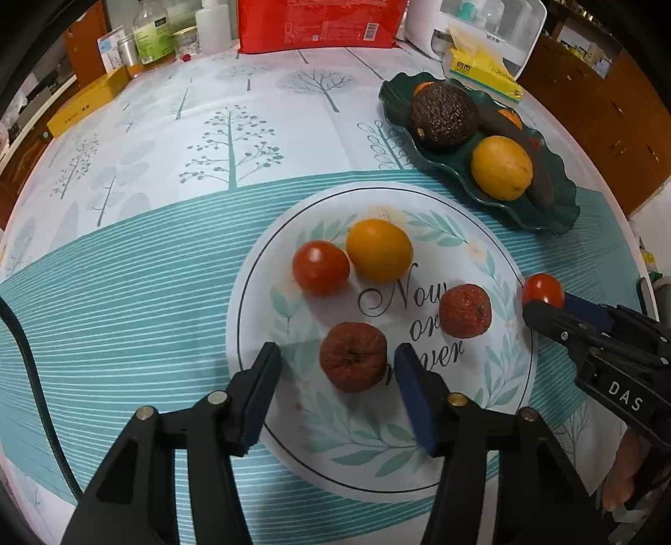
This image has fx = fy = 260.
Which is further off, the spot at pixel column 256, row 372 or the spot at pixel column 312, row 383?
My answer is the spot at pixel column 312, row 383.

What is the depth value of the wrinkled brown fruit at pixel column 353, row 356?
Somewhere near 103 millimeters.

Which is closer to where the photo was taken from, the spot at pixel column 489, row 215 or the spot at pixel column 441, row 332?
The spot at pixel column 441, row 332 is closer.

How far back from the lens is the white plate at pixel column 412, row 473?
The camera is 106 millimeters from the white plate at pixel column 412, row 473.

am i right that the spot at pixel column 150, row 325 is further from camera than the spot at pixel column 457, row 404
yes

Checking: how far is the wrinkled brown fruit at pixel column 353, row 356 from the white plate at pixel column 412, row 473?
Estimated: 79 millimeters.

